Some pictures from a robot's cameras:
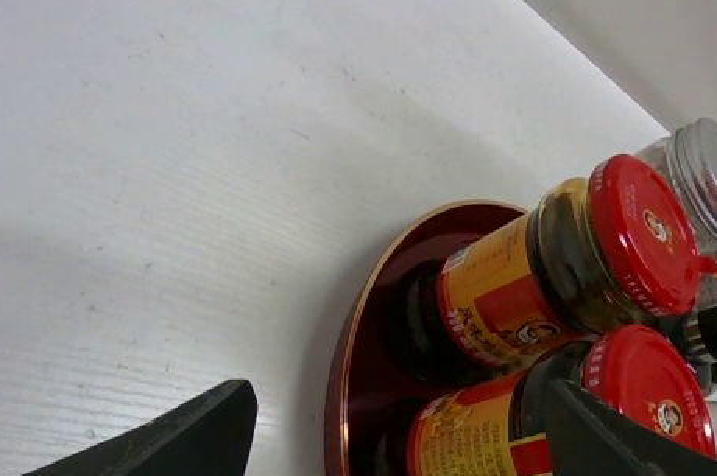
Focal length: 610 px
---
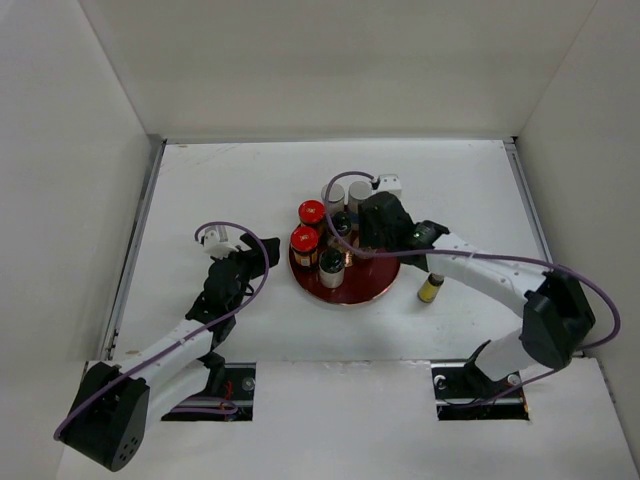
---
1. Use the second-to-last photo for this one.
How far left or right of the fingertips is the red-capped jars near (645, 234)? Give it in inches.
Right by 3.5 inches
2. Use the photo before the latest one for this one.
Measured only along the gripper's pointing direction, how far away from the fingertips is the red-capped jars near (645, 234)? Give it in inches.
3.3 inches
